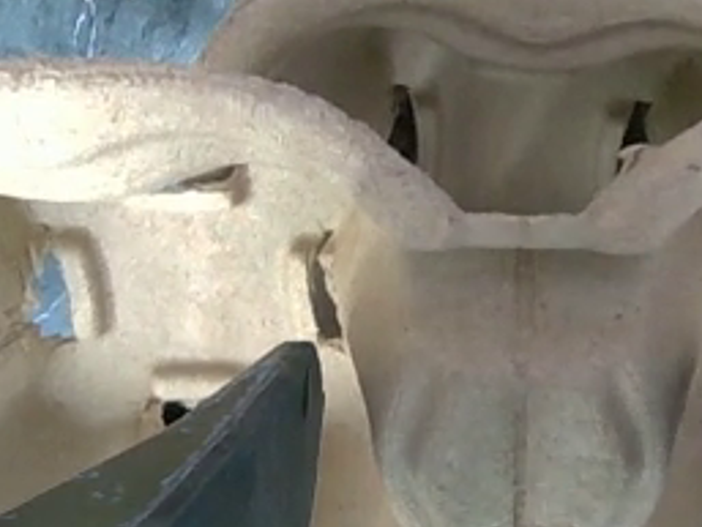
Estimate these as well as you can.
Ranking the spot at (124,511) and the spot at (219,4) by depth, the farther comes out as the spot at (219,4).
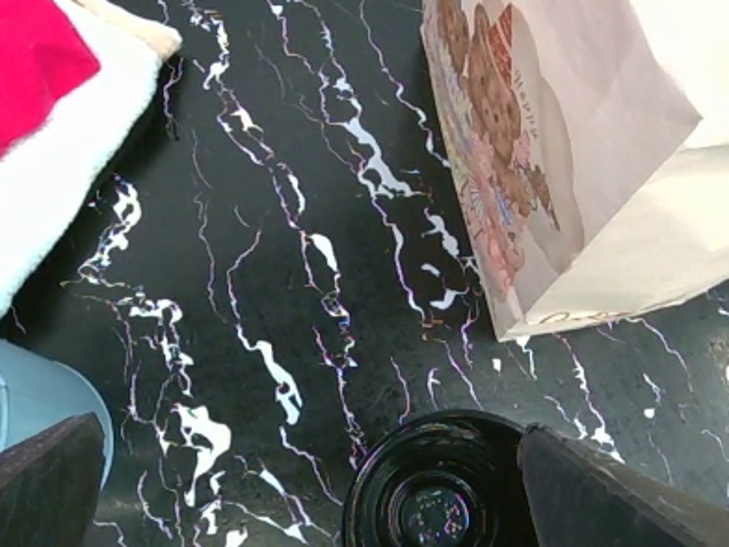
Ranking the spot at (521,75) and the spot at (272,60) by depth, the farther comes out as the spot at (272,60).
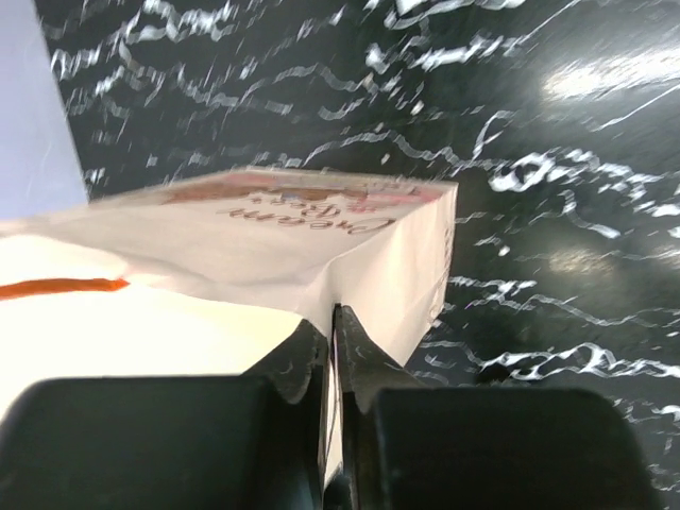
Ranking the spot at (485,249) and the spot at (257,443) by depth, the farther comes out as the spot at (485,249).
